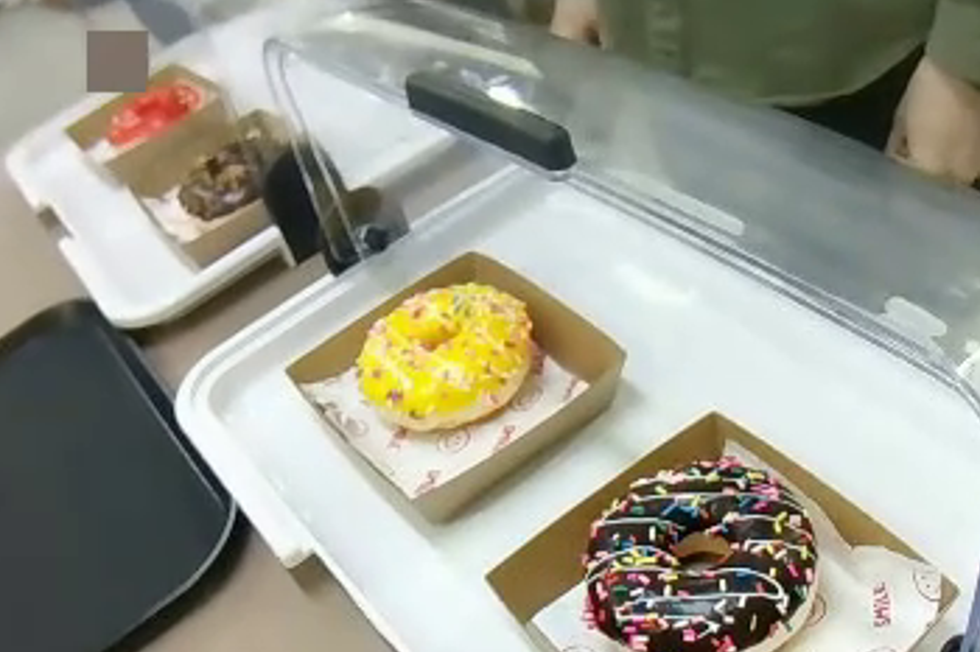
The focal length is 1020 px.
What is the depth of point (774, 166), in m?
0.310
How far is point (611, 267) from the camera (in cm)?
57.3
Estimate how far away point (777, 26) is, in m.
0.597
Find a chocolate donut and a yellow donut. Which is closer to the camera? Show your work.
Chocolate donut: pixel (681, 611), depth ≈ 36.9 cm
Yellow donut: pixel (443, 359), depth ≈ 49.9 cm
Comparison: 36.9 < 49.9
Closer: chocolate donut
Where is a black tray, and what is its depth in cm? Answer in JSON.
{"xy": [21, 521], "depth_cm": 56.2}
